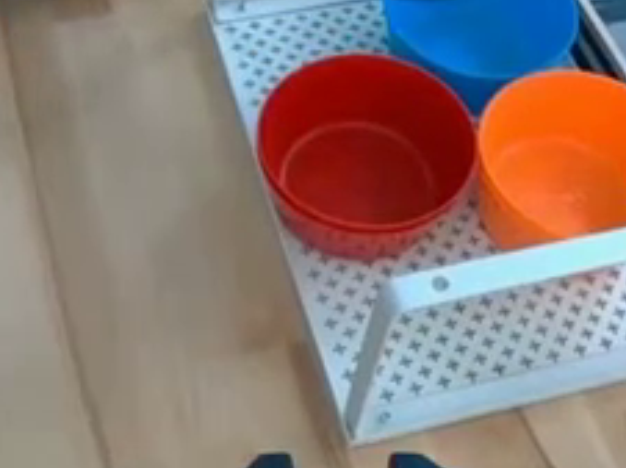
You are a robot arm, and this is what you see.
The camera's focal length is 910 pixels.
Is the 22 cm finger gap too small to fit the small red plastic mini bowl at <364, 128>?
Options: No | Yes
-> No
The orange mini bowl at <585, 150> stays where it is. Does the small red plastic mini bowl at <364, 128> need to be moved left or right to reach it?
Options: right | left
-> right
